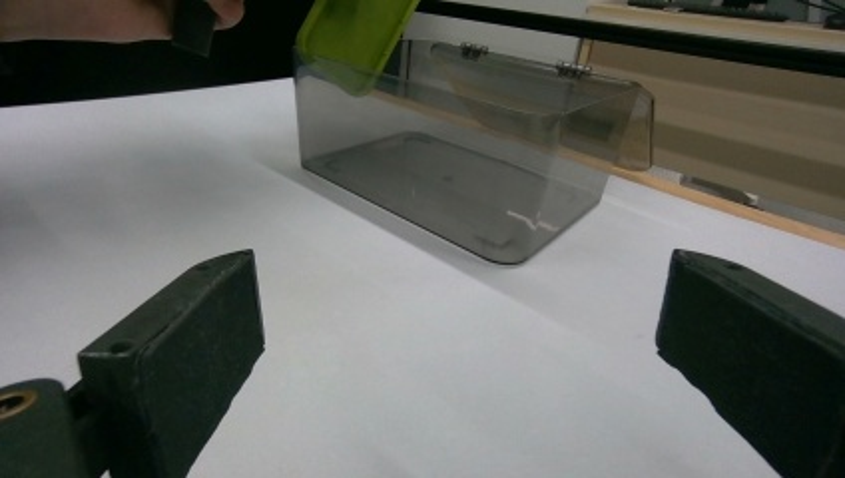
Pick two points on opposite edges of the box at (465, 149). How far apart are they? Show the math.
Real size ≈ 25.2 cm
Opposite edges: (297, 115), (605, 179)
Size in pixels = √((605 − 297)² + (179 − 115)²) = 315 px
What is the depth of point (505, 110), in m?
0.23
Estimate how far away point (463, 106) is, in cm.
24.6
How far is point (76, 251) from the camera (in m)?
0.25
